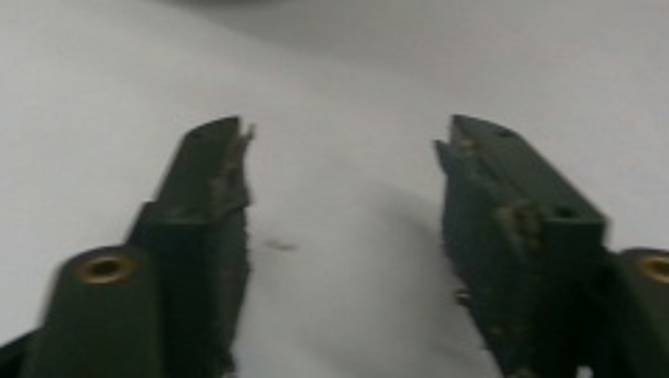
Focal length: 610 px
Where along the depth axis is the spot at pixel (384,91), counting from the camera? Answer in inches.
5.2 in

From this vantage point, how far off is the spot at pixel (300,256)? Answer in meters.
0.115 m

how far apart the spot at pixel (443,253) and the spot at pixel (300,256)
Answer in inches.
1.0 in

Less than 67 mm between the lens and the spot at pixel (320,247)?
no

